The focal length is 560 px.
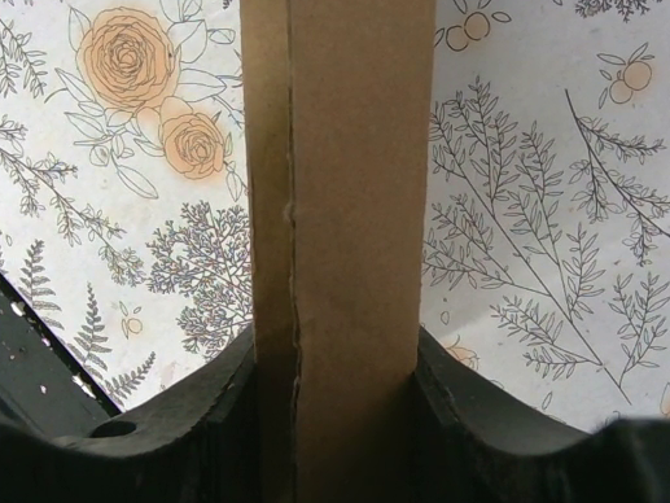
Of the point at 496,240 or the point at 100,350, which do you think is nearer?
the point at 496,240

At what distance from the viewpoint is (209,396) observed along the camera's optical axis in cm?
8.8

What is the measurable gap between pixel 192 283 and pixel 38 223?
0.073 m

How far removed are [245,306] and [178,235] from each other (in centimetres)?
4.3

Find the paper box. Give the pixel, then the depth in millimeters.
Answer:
[341, 131], 86 millimeters

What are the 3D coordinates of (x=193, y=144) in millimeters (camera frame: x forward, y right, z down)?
(229, -58, -43)

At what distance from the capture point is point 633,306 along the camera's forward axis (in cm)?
22.9

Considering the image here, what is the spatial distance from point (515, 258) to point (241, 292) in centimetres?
11.7

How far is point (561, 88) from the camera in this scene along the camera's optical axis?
0.676ft

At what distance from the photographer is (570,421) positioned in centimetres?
24.9

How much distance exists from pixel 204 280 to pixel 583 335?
0.541 feet

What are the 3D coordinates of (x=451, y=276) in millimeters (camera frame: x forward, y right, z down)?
(234, 49, 11)

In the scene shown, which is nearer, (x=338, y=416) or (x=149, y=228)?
(x=338, y=416)

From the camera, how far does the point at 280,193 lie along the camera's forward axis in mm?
90

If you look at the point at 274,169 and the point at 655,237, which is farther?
the point at 655,237

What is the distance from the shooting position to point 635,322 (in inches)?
9.10

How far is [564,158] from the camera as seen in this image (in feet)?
0.701

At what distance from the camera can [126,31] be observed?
0.217 m
